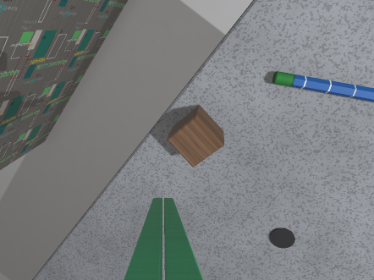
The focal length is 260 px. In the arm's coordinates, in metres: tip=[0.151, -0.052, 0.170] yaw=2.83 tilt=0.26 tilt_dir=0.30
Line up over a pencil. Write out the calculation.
Pencil: pixel (349, 90)
Going straight down, the gripper lands at: (186, 134)
Offset right in the image ≈ 0.125 m
Offset up in the image ≈ 0.038 m
Image right, in the arm's axes = (cos(yaw), sin(yaw)) = (cos(2.83), sin(2.83)) = (-0.952, 0.307)
Image up, in the arm's axes = (-sin(yaw), cos(yaw)) = (-0.307, -0.952)
Move = offset right × image right + offset up × image up = 0.125 × (-0.952, 0.307) + 0.038 × (-0.307, -0.952) = (-0.131, 0.002) m
Target = tip + move = (0.151, -0.052) + (-0.131, 0.002) = (0.020, -0.050) m
Distance to move = √((-0.131)² + 0.002²) = 0.131 m
Lined up to begin with (within 0.02 m)? 0.131 ≥ 0.02, so no
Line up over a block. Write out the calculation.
Block: pixel (196, 136)
Going straight down, the gripper lands at: (186, 134)
Offset right in the image ≈ 0.009 m
Offset up in the image ≈ 0.000 m
Image right, in the arm's axes = (cos(yaw), sin(yaw)) = (cos(2.83), sin(2.83)) = (-0.952, 0.307)
Image up, in the arm's axes = (-sin(yaw), cos(yaw)) = (-0.307, -0.952)
Move = offset right × image right + offset up × image up = 0.009 × (-0.952, 0.307) + 0.000 × (-0.307, -0.952) = (-0.009, 0.003) m
Target = tip + move = (0.151, -0.052) + (-0.009, 0.003) = (0.142, -0.049) m
Distance to move = √((-0.009)² + 0.003²) = 0.009 m
Lined up to begin with (within 0.02 m)? 0.009 < 0.02, so yes
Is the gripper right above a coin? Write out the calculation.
Coin: pixel (282, 238)
Going straight down, the gripper lands at: (186, 134)
Offset right in the image ≈ 0.097 m
Offset up in the image ≈ -0.118 m
Image right, in the arm's axes = (cos(yaw), sin(yaw)) = (cos(2.83), sin(2.83)) = (-0.952, 0.307)
Image up, in the arm's axes = (-sin(yaw), cos(yaw)) = (-0.307, -0.952)
Move = offset right × image right + offset up × image up = 0.097 × (-0.952, 0.307) + (-0.118) × (-0.307, -0.952) = (-0.056, 0.142) m
Target = tip + move = (0.151, -0.052) + (-0.056, 0.142) = (0.095, 0.090) m
Distance to move = √((-0.056)² + 0.142²) = 0.153 m
Lined up (within 0.02 m)? 0.153 ≥ 0.02, so no
